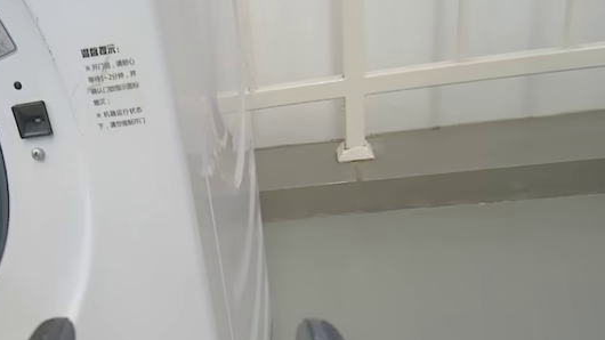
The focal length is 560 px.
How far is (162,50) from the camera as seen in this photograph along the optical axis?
30.1cm

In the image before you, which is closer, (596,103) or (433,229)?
(433,229)

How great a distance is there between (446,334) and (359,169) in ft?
1.260

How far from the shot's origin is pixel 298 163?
111.9cm

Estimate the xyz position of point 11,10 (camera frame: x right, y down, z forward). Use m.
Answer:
(-0.160, -0.091, 0.296)

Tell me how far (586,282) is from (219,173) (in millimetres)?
685

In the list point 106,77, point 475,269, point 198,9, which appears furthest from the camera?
point 475,269

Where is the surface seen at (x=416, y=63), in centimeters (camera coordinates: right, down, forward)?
(19.8, -18.8, 112.0)

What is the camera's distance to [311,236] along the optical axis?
1058mm

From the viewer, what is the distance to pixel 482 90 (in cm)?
121.7

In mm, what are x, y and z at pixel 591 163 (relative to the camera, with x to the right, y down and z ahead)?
(493, -3, 1113)

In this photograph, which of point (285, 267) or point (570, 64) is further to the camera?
point (570, 64)

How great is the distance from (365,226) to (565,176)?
351 millimetres

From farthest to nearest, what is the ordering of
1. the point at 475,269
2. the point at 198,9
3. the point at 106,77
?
the point at 475,269, the point at 198,9, the point at 106,77

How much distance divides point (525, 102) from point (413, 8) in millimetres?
324

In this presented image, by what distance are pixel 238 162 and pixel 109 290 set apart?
218 millimetres

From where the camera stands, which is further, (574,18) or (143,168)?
(574,18)

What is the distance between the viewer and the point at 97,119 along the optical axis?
30.8cm

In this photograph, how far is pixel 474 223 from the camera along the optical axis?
1068mm

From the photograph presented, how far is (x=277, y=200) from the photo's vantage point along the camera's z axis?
1.057 metres

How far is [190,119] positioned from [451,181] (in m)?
0.820

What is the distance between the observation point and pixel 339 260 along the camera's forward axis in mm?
983

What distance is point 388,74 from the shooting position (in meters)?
1.073
